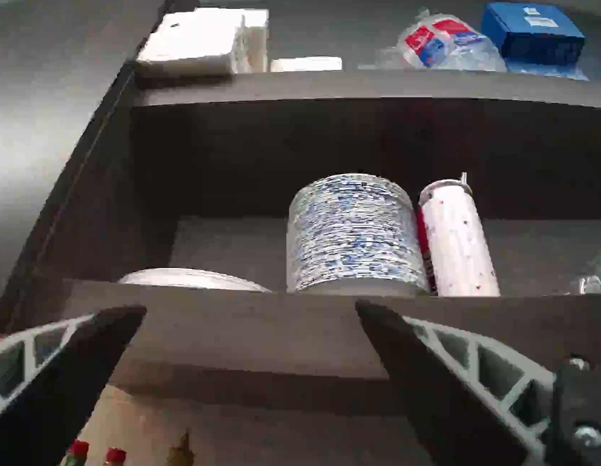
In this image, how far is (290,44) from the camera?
1.09m

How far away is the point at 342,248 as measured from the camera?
1.359ft

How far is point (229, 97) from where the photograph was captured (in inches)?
20.15

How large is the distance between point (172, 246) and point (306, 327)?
463mm

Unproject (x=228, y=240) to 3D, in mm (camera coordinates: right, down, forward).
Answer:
(-144, 16, 701)

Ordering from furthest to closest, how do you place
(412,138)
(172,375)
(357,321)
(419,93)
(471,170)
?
1. (471,170)
2. (412,138)
3. (419,93)
4. (172,375)
5. (357,321)

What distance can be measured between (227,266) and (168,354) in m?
0.37

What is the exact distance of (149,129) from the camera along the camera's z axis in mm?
545

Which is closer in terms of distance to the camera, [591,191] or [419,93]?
[419,93]

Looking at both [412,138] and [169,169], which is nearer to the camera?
[412,138]

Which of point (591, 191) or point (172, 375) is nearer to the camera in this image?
point (172, 375)

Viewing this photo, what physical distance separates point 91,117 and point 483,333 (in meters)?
0.52

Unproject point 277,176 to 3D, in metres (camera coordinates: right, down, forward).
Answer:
(-0.039, -0.104, 0.635)

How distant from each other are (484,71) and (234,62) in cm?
40.6

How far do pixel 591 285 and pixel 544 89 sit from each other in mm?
300

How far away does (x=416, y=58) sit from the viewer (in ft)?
2.11

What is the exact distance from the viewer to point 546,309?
12.88 inches

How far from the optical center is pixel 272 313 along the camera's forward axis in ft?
1.07

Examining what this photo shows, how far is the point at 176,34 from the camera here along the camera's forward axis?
57.3 cm

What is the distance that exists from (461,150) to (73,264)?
1.971 ft

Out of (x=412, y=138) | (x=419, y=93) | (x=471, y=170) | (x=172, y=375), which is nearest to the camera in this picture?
(x=172, y=375)

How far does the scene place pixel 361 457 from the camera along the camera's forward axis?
51.4 cm

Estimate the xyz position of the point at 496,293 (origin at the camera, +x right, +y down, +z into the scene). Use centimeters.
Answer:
(20.8, 6.4, 37.2)
